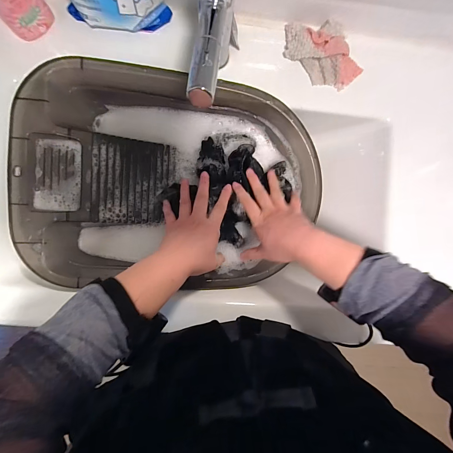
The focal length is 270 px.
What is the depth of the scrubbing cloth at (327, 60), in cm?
43.6
